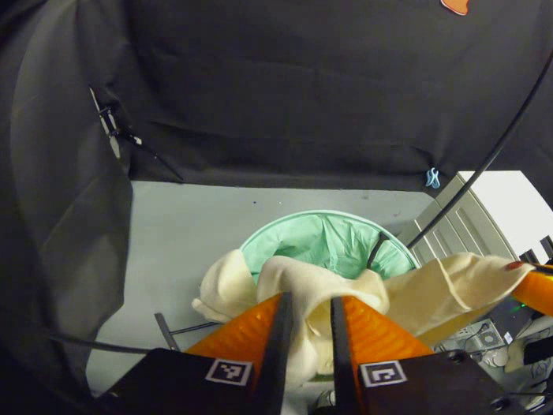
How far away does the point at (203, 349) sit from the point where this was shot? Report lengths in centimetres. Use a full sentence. From where the picture was taken, the point at (203, 349) is about 8.9 cm away.
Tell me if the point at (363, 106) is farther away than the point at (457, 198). Yes.
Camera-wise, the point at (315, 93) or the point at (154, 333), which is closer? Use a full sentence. Looking at the point at (315, 93) and the point at (154, 333), what sits nearer the lens is the point at (154, 333).
